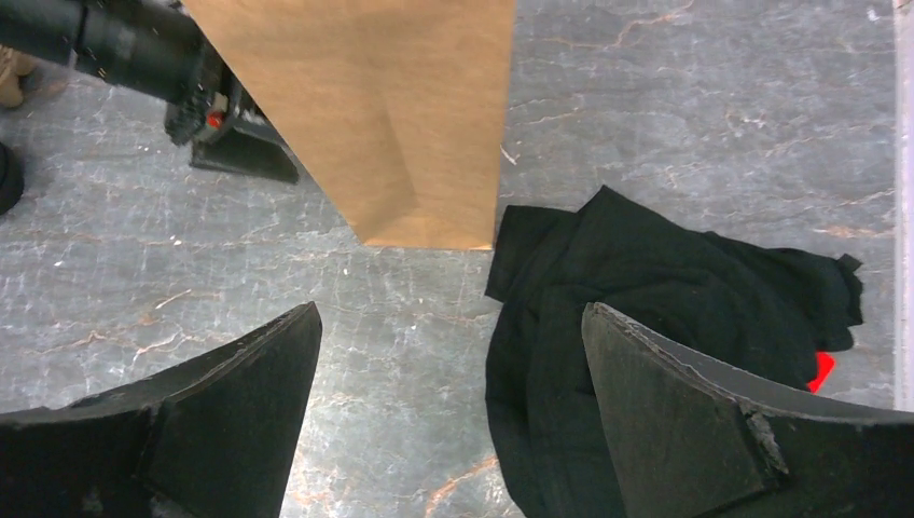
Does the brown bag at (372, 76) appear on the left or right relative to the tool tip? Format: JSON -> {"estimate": "left"}
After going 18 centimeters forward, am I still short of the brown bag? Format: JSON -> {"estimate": false}
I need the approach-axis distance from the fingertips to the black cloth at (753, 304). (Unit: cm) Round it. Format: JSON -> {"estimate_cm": 10}
